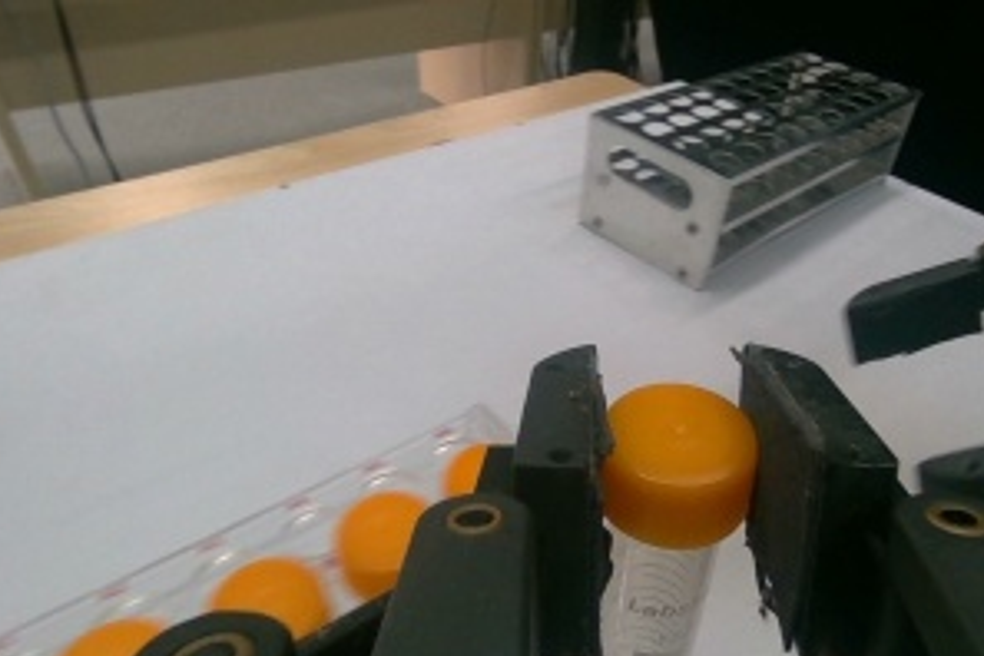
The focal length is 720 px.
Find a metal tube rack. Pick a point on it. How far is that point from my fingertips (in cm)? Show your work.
Where the fingertips would meet: at (659, 410), depth ≈ 11.2 cm
Metal tube rack: at (747, 134), depth ≈ 42.5 cm
Forward = object depth − fingertip depth = 42.5 − 11.2 = 31.3 cm
Right of the fingertips ≈ 8.0 cm
Down from the fingertips ≈ -15.8 cm
Total distance = √(forward² + right² + down²) = √(31.3² + 8.0² + (-15.8)²) = 36.0 cm
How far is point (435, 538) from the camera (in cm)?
7.0
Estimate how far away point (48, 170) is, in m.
1.384
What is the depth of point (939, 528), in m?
0.070
